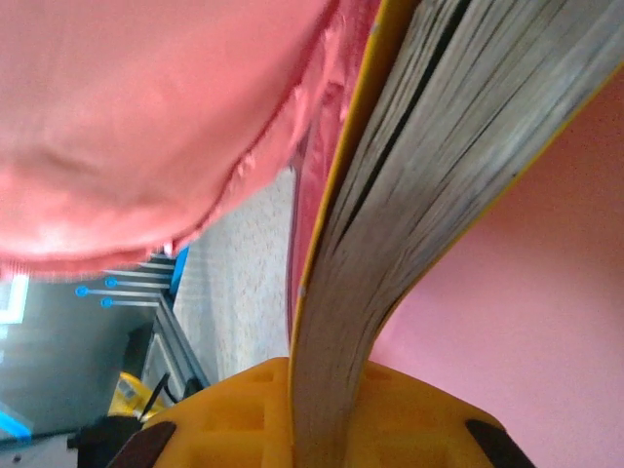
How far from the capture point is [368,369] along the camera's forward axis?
3.25 inches

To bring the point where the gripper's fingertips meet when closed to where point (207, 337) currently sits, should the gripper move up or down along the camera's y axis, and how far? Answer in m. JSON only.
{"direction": "down", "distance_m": 0.097}

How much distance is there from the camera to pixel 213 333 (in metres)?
0.487

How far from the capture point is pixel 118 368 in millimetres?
685

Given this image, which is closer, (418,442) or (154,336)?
(418,442)

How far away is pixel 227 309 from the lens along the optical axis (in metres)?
0.462

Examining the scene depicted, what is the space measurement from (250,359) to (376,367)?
34.6 centimetres

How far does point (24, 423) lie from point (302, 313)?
78.8 cm

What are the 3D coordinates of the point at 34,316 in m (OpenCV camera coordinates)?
(-0.429, 0.121, 0.581)

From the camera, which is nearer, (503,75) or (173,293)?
(503,75)

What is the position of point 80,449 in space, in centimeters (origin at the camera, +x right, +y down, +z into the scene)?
(-20.6, 18.7, 33.4)

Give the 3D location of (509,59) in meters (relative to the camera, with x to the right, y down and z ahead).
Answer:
(0.025, -0.022, 0.047)

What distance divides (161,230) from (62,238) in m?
0.044

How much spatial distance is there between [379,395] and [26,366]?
0.722 metres

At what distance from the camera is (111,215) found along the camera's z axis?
0.137 meters

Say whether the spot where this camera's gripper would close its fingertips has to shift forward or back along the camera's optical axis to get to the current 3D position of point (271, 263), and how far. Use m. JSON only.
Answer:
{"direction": "forward", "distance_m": 0.302}

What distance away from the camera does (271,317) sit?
382 millimetres

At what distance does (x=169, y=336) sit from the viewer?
2.024ft

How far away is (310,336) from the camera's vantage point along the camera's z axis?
61mm

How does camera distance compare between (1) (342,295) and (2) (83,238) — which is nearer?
(1) (342,295)

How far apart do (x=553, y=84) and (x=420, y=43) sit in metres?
0.019

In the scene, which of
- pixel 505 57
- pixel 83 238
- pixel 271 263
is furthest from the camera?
pixel 271 263

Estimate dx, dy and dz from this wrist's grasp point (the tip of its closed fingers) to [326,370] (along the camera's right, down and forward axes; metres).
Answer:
(0.001, -0.013, -0.030)

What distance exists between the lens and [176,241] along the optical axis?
18.2 cm

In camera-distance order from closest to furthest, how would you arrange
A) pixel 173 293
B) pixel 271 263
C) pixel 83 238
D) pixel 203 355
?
pixel 83 238 < pixel 271 263 < pixel 203 355 < pixel 173 293

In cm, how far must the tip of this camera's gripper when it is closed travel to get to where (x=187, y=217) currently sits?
11.1

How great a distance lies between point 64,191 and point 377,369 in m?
0.107
